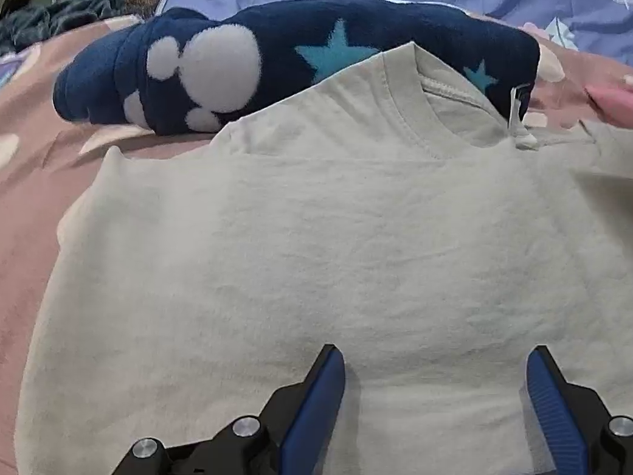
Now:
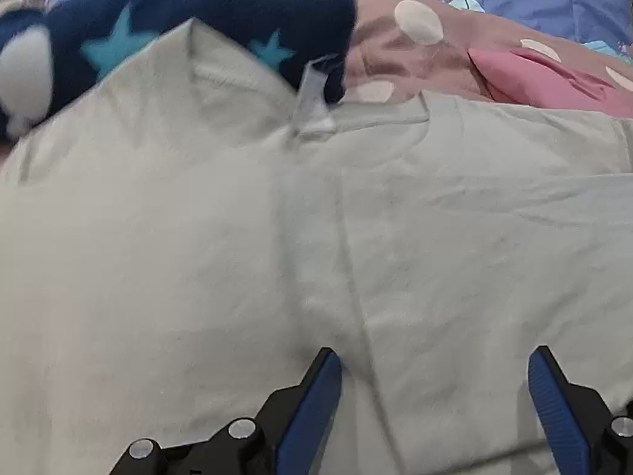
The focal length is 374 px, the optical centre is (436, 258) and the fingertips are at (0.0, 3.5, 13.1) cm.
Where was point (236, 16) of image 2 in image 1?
[447, 44]
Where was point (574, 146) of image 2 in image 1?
out of view
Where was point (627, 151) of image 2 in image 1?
out of view
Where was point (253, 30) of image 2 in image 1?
[463, 58]
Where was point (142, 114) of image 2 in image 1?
[376, 113]
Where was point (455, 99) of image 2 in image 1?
[607, 126]
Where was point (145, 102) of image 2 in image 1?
[377, 103]
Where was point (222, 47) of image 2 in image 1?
[442, 68]
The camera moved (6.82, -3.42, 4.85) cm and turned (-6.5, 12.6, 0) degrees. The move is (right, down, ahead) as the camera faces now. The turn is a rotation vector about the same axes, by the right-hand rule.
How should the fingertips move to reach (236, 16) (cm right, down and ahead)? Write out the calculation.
In image 1: (447, 44)
Lens distortion: too large to triangulate
Depth by eye: about 14.5 cm
Right of the camera: about -10.5 cm
Down from the camera: about -12.7 cm
Offset = (right, down, depth) - fingertips = (-10.5, -12.7, 14.5) - (0.0, 3.5, 13.1) = (-10.5, -16.2, 1.4) cm
Between the fingers? no
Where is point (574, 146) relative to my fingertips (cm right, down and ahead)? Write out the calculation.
In image 1: out of view, so can't triangulate
Depth by eye: about 22.1 cm
Right of the camera: about 8.9 cm
Down from the camera: about -7.2 cm
Offset = (right, down, depth) - fingertips = (8.9, -7.2, 22.1) - (0.0, 3.5, 13.1) = (8.9, -10.7, 9.0) cm
Between the fingers? no
